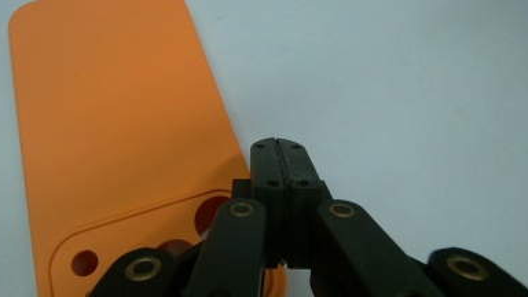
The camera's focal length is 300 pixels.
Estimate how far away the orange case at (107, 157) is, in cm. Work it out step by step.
Physical size: about 7.1 cm
Opposite edges: (23, 167), (235, 142)
Size in the image = sqrt((235 - 23)^2 + (167 - 142)^2) = 213 px
Depth = focal length * physical size / size in the image = 300 * 7.1 / 213 = 10.0 cm
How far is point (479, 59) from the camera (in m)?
0.166
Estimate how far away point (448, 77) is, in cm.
15.8
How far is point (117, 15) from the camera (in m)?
0.135
